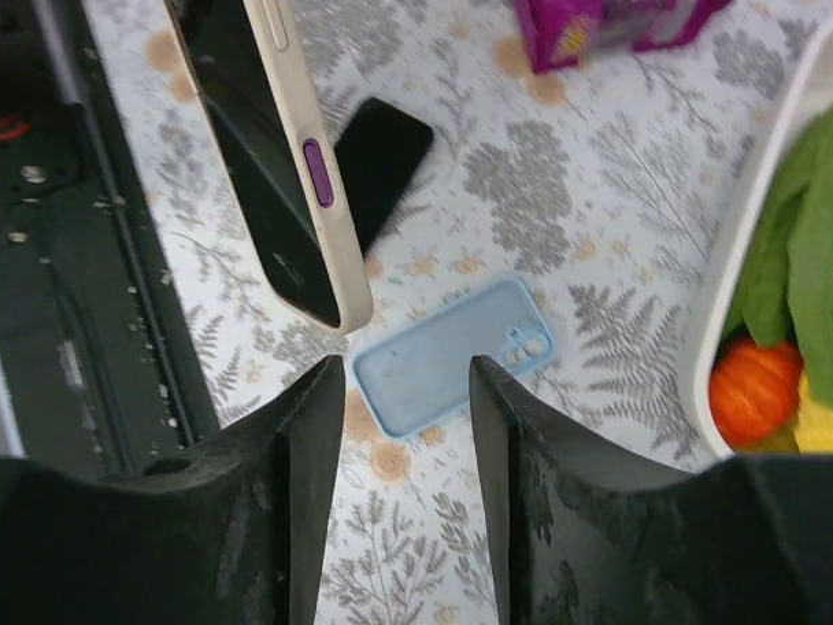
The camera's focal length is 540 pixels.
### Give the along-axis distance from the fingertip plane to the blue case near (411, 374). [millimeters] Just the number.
146

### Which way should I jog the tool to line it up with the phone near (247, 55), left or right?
left

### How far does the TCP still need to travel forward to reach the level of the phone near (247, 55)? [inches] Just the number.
2.2

